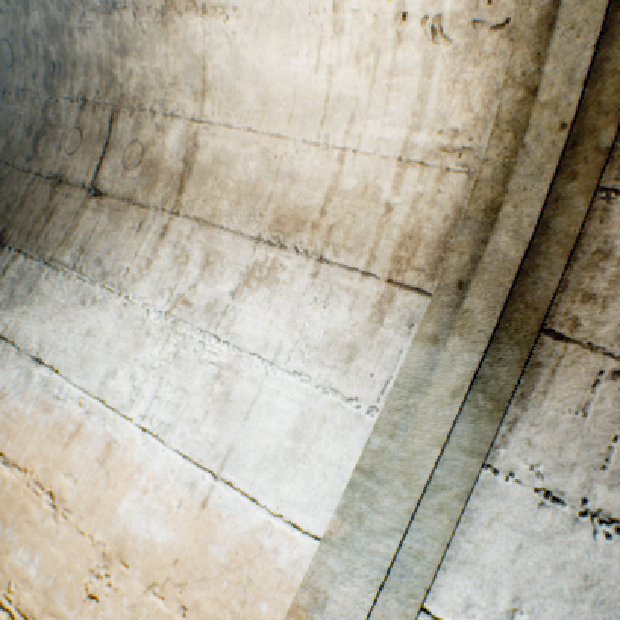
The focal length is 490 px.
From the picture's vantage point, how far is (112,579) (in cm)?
132

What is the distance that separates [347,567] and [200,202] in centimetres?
123

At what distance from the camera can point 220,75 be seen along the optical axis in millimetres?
1662

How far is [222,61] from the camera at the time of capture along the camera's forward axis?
164 centimetres

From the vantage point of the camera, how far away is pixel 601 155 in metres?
1.04

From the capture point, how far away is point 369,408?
1202mm

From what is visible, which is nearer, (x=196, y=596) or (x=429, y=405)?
(x=429, y=405)

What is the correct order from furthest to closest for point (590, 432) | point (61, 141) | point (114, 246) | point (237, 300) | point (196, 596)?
point (61, 141) > point (114, 246) > point (237, 300) > point (196, 596) > point (590, 432)

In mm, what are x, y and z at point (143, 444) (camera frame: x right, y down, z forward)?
(-497, 411, 1449)

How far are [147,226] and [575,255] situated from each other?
138cm

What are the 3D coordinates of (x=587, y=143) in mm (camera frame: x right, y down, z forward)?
(599, -354, 1053)

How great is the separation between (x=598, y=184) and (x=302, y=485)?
3.20ft

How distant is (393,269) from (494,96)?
18.4 inches

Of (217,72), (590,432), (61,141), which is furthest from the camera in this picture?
(61,141)

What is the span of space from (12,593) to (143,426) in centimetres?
64

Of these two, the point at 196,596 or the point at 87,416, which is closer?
the point at 196,596

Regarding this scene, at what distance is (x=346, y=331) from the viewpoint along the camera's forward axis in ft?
4.28

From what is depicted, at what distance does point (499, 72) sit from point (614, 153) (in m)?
0.32

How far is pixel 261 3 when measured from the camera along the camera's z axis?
1496mm

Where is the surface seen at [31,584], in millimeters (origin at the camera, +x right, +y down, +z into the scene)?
(-833, 827, 1425)

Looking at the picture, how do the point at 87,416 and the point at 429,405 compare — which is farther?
the point at 87,416

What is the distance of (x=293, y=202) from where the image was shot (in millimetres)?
1501

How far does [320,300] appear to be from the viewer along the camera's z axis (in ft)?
4.50
